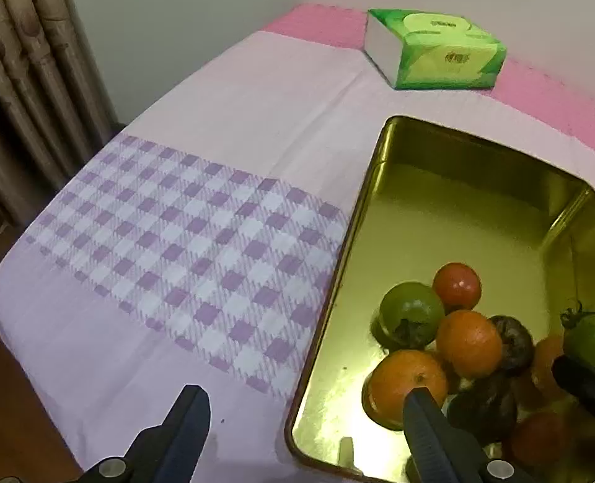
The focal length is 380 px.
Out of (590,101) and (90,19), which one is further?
(90,19)

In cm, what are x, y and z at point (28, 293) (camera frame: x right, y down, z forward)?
(-19.8, 3.1, 22.8)

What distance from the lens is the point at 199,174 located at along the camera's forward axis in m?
0.288

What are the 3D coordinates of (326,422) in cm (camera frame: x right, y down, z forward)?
(1.5, 9.2, 18.0)

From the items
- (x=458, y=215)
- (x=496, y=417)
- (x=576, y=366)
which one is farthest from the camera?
(x=458, y=215)

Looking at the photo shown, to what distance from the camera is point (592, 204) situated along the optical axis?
22.0 centimetres

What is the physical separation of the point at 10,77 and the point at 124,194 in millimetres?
764

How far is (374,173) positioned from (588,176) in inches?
9.82

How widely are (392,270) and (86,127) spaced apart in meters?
1.053

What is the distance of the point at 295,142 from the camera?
12.13 inches

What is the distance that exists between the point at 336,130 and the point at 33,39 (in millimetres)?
856

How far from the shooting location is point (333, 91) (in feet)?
1.168

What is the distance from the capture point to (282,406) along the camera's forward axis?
0.187m

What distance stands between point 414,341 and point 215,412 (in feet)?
0.365

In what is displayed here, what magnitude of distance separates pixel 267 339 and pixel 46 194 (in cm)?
102.7

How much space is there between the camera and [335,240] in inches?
9.76

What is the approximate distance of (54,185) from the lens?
903 mm

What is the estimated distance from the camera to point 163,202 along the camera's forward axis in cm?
27.2

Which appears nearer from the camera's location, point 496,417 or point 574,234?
point 496,417

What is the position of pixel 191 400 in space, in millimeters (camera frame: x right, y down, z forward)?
(-31, 45, 101)

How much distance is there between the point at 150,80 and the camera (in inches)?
32.91

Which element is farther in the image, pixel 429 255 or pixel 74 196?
pixel 74 196

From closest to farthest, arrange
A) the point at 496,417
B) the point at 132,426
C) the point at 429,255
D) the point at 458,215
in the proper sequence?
the point at 496,417, the point at 132,426, the point at 429,255, the point at 458,215
